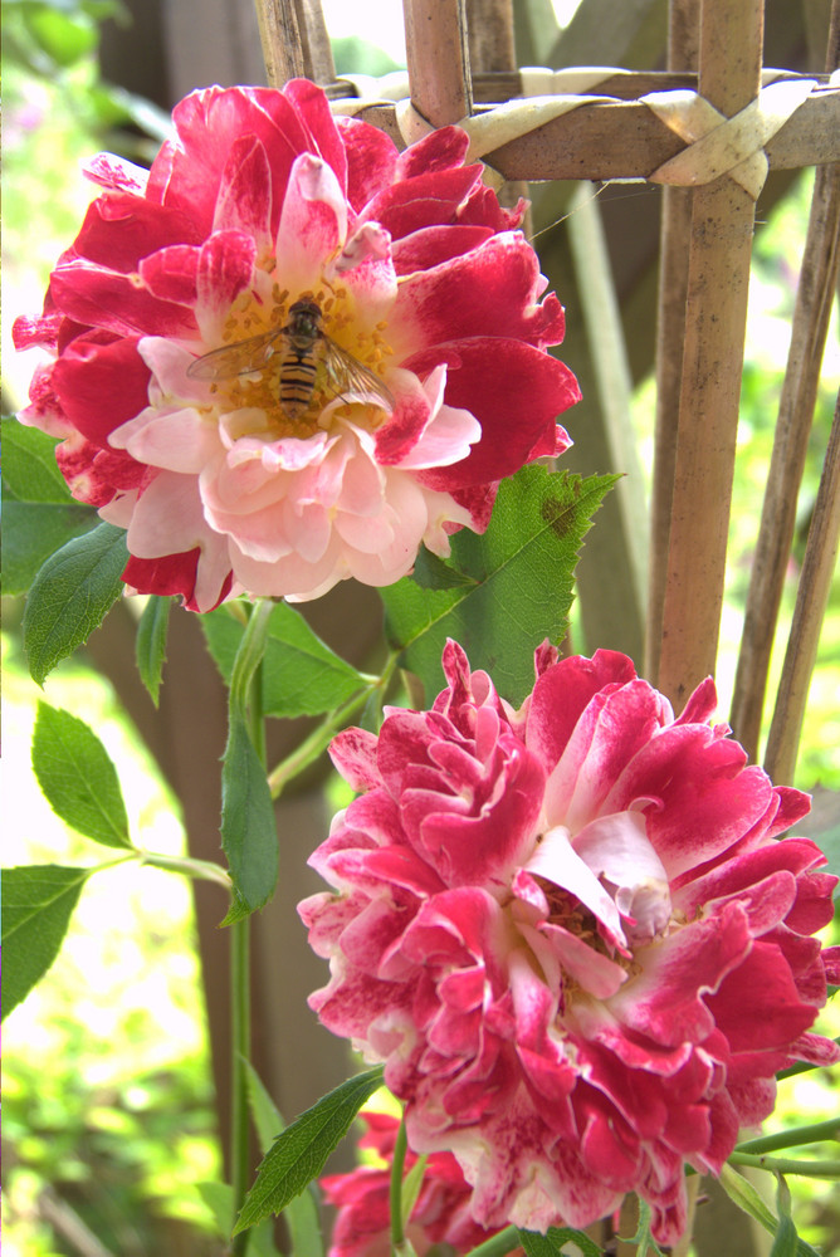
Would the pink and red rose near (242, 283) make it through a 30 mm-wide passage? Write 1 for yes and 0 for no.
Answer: 0
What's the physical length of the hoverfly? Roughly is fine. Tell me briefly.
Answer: Looks like 22 mm.
